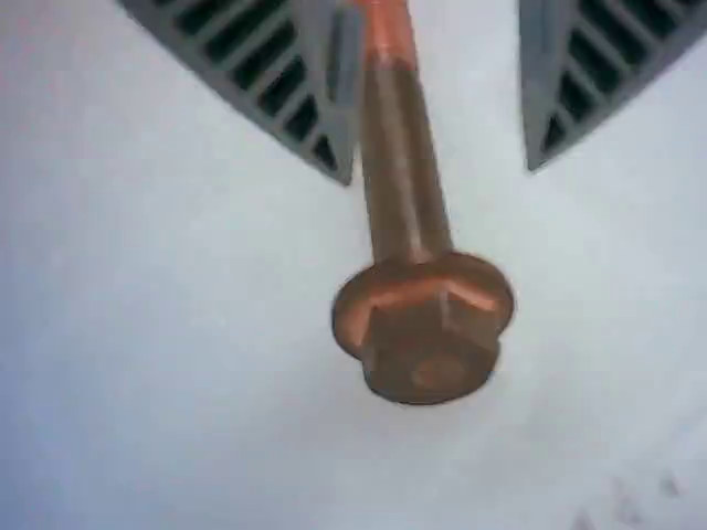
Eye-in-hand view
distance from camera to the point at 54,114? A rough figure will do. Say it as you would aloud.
Fourteen centimetres.
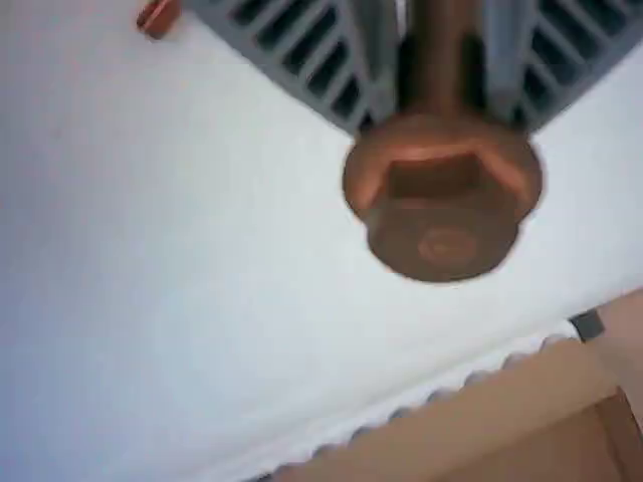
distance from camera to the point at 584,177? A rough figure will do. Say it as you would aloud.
Thirty-one centimetres.
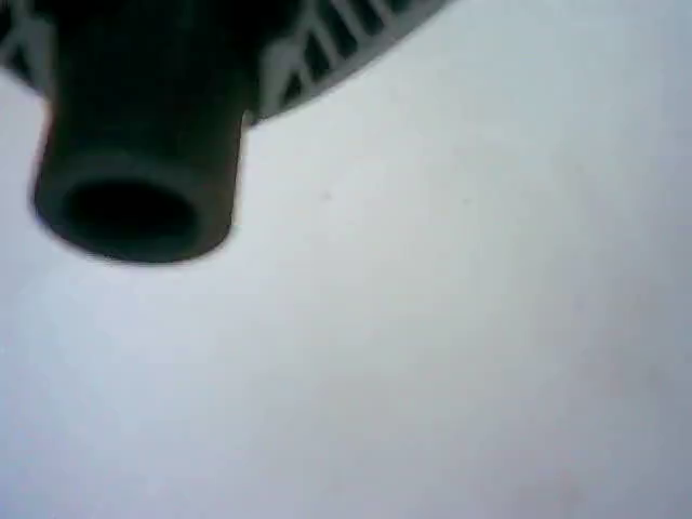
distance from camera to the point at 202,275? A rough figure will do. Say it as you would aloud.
Twenty-four centimetres.
